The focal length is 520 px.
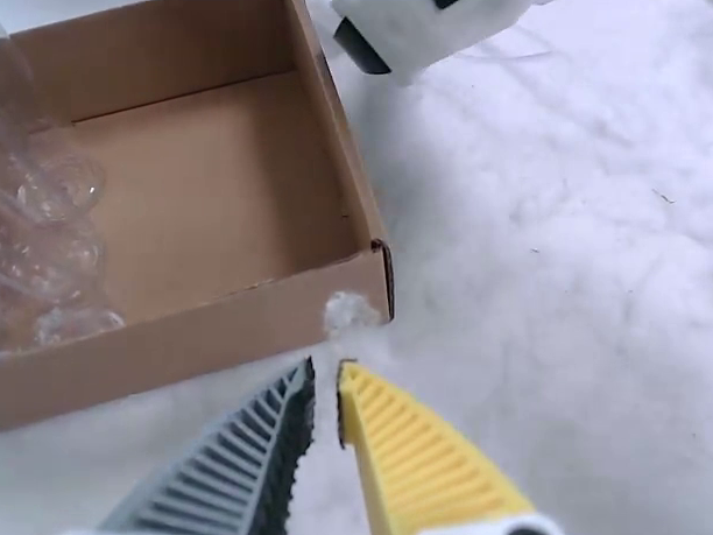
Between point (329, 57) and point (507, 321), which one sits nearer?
point (507, 321)

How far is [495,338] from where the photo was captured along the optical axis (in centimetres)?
20.8

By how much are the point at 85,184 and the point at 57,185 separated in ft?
0.039

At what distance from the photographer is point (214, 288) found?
0.228 meters

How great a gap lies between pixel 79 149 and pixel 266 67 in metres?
0.105

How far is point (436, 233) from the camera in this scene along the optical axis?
0.233 m

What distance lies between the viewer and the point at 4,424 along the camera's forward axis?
7.65 inches

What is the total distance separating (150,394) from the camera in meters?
0.206

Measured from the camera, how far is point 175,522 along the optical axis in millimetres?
79

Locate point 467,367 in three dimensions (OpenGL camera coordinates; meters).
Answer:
(0.043, -0.039, -0.203)

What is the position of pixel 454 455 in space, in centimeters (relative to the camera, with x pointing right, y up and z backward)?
(1.8, -3.5, -9.8)

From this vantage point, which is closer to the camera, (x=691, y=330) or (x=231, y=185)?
(x=691, y=330)

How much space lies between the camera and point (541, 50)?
281mm

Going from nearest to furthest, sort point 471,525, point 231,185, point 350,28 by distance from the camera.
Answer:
point 471,525 → point 350,28 → point 231,185

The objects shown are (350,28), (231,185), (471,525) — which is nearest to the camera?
(471,525)

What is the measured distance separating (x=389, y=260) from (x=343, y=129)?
0.051 meters

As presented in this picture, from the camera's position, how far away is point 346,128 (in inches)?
7.13

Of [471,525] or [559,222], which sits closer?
[471,525]

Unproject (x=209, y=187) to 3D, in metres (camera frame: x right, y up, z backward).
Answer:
(-0.072, 0.039, -0.255)

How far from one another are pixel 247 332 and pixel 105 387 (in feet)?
0.188

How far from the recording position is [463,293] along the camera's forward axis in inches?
8.62

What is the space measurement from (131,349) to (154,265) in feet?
0.247

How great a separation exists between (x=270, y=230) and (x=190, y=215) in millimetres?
40
